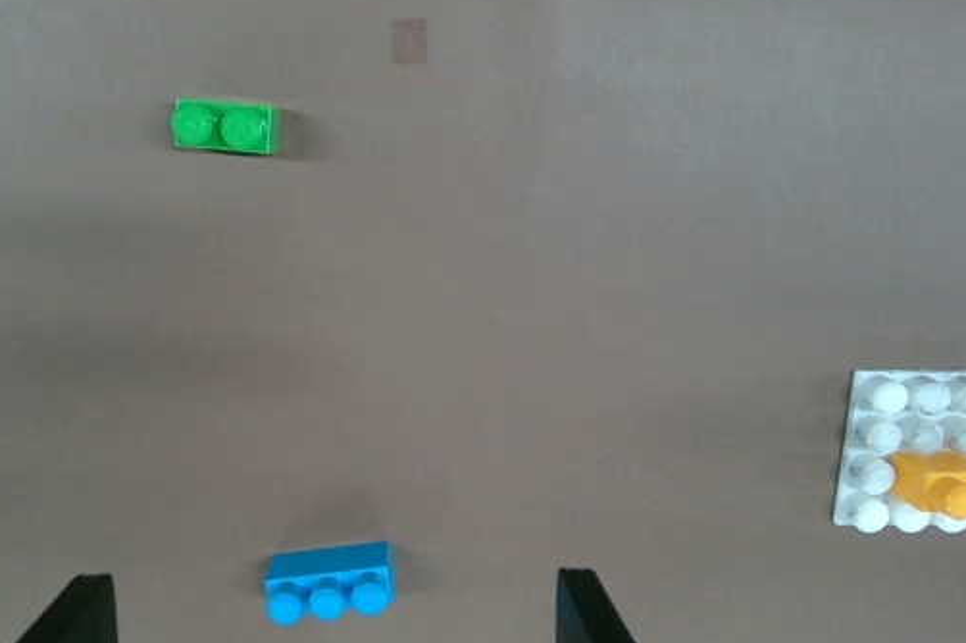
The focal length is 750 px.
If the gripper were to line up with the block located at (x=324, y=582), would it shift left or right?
Left
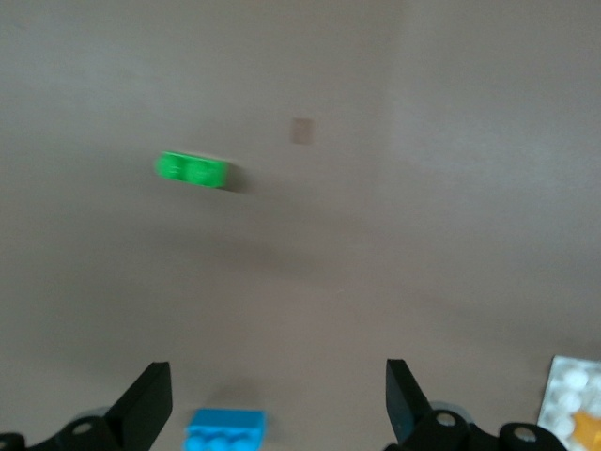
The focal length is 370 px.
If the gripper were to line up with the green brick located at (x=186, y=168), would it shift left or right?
Left
